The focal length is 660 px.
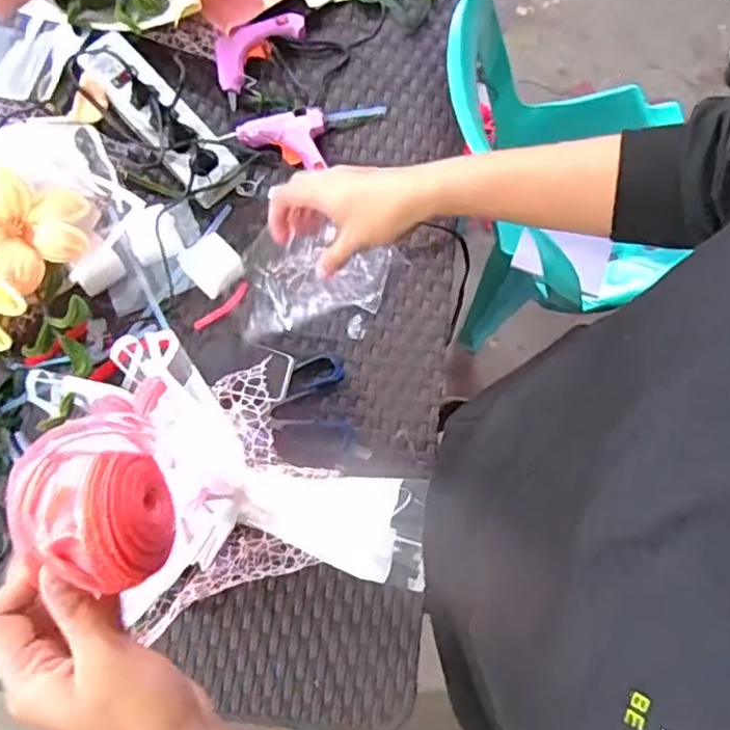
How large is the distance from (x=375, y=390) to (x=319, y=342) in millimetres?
82

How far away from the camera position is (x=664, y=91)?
1577mm

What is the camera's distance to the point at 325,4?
80.8 cm

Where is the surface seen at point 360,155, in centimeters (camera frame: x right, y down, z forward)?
(-0.5, -25.3, 79.2)

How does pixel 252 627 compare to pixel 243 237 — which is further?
pixel 243 237

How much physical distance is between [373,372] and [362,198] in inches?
11.27

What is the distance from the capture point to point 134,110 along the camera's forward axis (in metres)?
0.760

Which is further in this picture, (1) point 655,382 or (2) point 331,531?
(2) point 331,531

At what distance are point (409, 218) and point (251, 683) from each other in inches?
19.50

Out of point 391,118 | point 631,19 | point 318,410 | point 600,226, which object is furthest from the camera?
point 631,19

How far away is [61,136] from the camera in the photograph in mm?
693

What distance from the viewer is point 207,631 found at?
2.235ft

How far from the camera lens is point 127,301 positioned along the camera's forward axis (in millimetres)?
746

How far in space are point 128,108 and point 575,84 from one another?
1.231 meters

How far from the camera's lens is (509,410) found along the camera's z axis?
369mm

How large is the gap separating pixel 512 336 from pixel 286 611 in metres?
0.905

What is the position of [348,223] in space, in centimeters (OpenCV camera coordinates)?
(-1.2, -10.4, 48.2)

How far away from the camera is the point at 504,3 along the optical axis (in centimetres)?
165.6

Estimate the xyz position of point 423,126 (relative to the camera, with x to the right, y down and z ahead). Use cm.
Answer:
(7.0, -28.6, 78.6)

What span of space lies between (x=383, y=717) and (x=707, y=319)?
1.954 ft

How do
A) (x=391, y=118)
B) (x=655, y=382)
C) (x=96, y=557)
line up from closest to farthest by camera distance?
(x=655, y=382) → (x=96, y=557) → (x=391, y=118)

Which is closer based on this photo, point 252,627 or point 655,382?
point 655,382

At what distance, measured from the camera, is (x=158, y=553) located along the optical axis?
31.9cm
